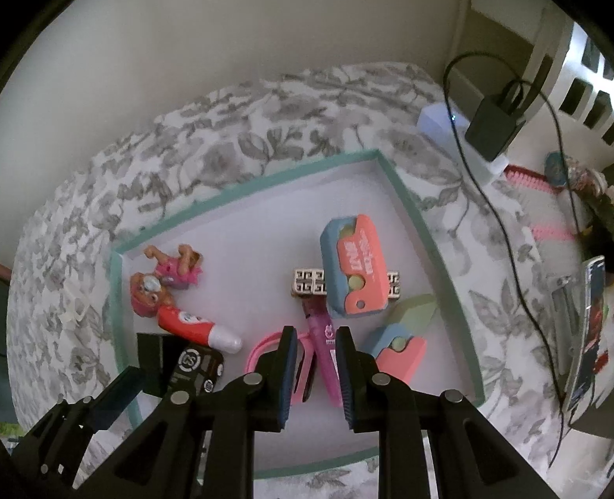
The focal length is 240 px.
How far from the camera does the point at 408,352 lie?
0.142 meters

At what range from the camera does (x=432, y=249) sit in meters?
0.166

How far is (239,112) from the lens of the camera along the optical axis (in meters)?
0.293

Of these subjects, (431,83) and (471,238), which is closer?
(471,238)

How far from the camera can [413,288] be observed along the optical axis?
0.177 metres

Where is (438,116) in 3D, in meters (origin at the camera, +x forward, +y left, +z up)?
(0.218, -0.150, 0.158)

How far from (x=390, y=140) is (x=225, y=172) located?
186mm

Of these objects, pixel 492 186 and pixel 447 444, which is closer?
pixel 447 444

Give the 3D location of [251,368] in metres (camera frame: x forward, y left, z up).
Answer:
(0.157, 0.041, -0.086)

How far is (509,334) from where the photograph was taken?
150 mm

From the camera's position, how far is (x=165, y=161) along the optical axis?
0.277 metres

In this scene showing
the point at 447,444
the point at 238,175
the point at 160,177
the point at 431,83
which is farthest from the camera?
the point at 431,83

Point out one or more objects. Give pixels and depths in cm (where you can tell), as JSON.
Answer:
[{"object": "purple pen", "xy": [326, 346], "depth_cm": 14.7}, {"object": "black toy car", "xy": [197, 368], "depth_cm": 14.3}, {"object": "pink band", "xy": [265, 346]}, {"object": "patterned block", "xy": [308, 284], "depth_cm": 17.3}]

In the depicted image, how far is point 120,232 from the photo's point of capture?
23.4cm

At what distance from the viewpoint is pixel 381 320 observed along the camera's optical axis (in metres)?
0.170

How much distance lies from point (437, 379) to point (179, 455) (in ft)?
0.588

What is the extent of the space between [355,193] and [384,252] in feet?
0.203

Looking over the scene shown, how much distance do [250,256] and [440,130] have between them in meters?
0.245
